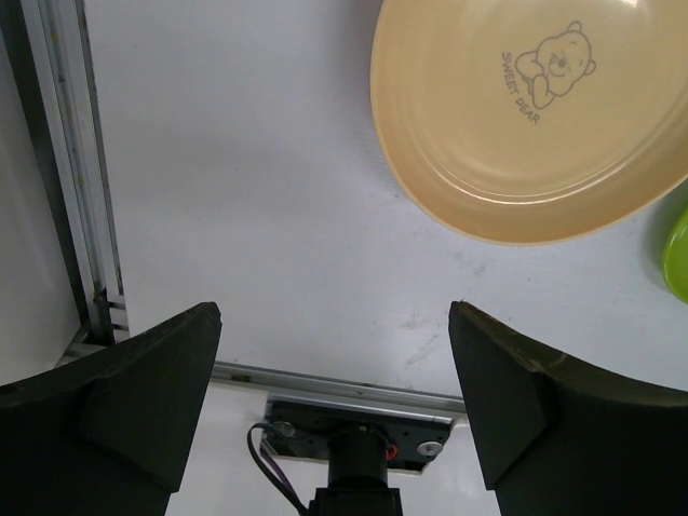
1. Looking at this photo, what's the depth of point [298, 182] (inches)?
11.4 in
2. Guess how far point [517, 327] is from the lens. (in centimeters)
37.0 cm
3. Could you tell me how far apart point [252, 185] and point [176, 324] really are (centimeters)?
18.9 cm
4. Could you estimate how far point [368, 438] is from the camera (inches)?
17.5 in
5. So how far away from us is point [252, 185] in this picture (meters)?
0.292 m
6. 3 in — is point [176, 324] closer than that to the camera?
nope
